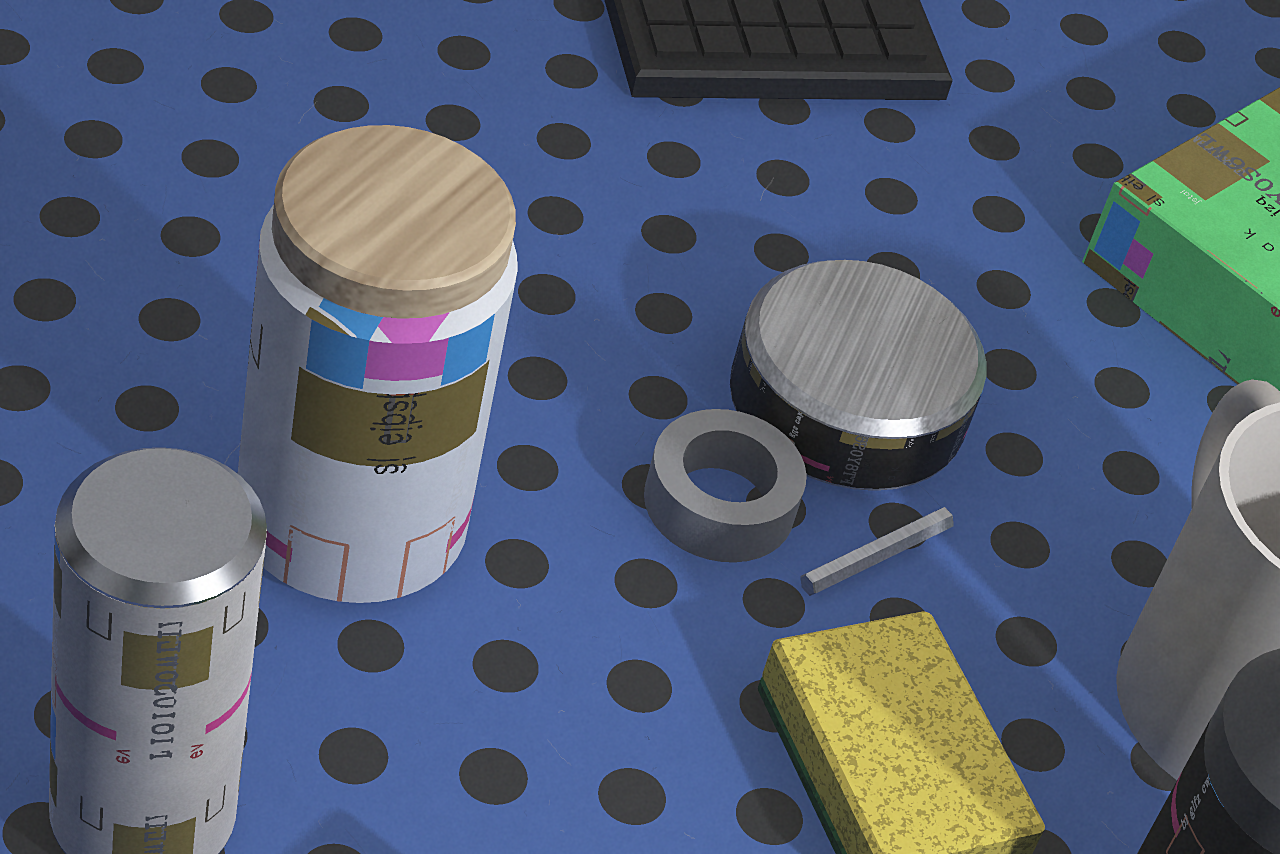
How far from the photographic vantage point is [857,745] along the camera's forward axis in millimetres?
796

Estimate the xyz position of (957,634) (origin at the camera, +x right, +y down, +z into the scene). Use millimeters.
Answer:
(104, 68, 867)

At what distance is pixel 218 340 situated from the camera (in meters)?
0.900

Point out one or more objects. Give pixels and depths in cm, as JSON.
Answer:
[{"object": "can", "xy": [152, 652], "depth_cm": 66.7}]

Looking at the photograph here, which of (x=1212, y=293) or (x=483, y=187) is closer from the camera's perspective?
(x=483, y=187)

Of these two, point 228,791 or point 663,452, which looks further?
point 663,452

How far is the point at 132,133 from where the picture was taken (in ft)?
3.161

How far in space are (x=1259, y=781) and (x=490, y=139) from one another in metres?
0.421

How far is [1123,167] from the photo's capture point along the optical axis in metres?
1.050

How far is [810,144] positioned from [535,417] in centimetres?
19.3

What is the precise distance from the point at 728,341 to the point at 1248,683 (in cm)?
28.2

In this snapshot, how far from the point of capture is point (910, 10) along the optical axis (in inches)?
42.26

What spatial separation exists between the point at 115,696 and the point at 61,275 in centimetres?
26.4

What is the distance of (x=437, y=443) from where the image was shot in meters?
0.781

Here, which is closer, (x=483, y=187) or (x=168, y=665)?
(x=168, y=665)

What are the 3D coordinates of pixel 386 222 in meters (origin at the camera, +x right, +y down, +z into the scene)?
(-0.072, -0.058, 0.746)

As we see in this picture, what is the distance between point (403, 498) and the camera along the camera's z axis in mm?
793

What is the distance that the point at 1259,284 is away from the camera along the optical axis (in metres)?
0.950
